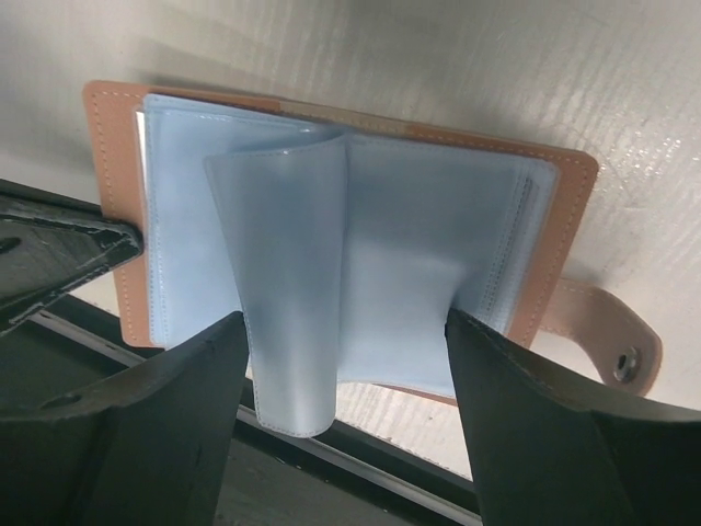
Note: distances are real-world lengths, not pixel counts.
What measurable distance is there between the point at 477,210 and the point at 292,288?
0.202 feet

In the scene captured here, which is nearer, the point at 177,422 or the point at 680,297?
the point at 177,422

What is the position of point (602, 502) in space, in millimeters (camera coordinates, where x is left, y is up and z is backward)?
(-37, -34, -62)

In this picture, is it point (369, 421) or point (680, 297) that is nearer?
point (680, 297)

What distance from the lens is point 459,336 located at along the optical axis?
132mm

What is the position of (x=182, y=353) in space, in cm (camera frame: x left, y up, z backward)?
(4.0, -2.0, -10.1)

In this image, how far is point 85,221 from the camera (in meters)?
0.137

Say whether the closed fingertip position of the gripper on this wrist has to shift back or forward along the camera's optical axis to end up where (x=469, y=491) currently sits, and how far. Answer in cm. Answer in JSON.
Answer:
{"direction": "forward", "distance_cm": 4.6}

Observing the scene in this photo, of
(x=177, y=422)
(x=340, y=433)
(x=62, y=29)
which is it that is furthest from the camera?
(x=340, y=433)

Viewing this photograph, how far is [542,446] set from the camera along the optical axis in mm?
76

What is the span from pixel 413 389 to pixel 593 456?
10.4cm

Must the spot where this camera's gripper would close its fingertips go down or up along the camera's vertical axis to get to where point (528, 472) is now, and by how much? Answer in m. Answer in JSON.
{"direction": "down", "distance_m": 0.022}

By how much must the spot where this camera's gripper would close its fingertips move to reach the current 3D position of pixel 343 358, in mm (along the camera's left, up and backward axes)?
(2, -15, -6)

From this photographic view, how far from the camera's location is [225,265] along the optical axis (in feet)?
0.488

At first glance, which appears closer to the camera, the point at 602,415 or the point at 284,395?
the point at 602,415

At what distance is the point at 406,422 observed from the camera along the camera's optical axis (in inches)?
7.34

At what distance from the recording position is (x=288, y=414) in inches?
5.93

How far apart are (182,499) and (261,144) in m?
0.096

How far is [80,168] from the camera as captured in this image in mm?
175

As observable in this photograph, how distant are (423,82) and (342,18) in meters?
0.032

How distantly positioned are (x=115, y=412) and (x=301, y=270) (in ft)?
0.237

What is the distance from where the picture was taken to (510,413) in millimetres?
90

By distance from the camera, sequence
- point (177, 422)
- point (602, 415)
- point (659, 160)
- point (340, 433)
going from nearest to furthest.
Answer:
point (602, 415) < point (177, 422) < point (659, 160) < point (340, 433)

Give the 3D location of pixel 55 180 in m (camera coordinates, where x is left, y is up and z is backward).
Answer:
(0.127, 0.038, -0.181)

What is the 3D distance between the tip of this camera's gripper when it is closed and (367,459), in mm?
93

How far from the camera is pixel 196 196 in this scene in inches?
5.46

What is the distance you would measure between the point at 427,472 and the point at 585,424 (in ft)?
0.502
